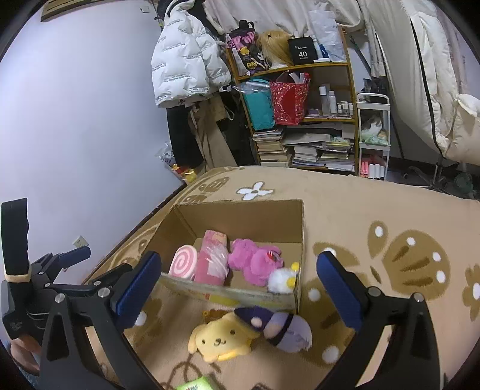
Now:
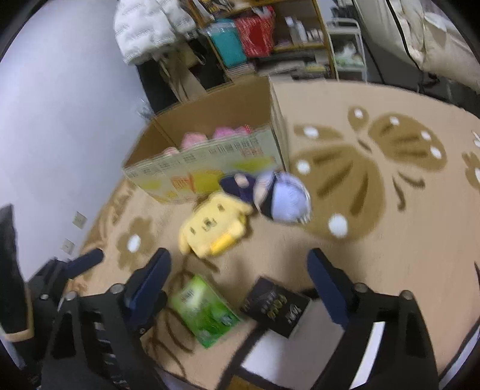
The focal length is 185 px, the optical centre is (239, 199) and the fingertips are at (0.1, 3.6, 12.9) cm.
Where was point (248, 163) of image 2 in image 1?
[265, 303]
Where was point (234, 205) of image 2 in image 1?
[244, 332]
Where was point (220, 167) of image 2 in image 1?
[238, 299]
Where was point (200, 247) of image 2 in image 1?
[208, 355]
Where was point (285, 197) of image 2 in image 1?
[291, 341]
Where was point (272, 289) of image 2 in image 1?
out of view
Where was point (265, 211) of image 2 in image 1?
[271, 341]
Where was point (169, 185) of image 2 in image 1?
[184, 289]
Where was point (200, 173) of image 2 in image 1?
[218, 295]
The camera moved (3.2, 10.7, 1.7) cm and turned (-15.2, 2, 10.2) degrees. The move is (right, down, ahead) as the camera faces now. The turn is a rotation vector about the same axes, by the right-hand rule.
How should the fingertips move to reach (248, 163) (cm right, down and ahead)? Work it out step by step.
Same point in image 1: (265, 303)
Lens distortion: too large to triangulate
Depth ≈ 21.2 cm
Right of the camera = (x - centre x) · depth / focal length = (248 - 239) · 21.2 / 185 = 1.0 cm
Down from the camera = (y - centre y) · depth / focal length = (163 - 199) · 21.2 / 185 = -4.1 cm
From the fingertips = (right, down, depth) - fingertips = (1.0, -4.1, 21.2) - (0.1, 3.6, 12.9) = (0.9, -7.7, 8.3) cm
Between the fingers? no
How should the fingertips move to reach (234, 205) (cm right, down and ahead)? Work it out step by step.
Same point in image 1: (244, 332)
Lens distortion: too large to triangulate
Depth ≈ 22.1 cm
Right of the camera = (x - centre x) · depth / focal length = (234 - 239) · 22.1 / 185 = -0.6 cm
Down from the camera = (y - centre y) · depth / focal length = (205 - 199) · 22.1 / 185 = 0.7 cm
From the fingertips = (right, down, depth) - fingertips = (-0.6, 0.7, 22.1) - (0.1, 3.6, 12.9) = (-0.7, -2.9, 9.2) cm
Between the fingers? no
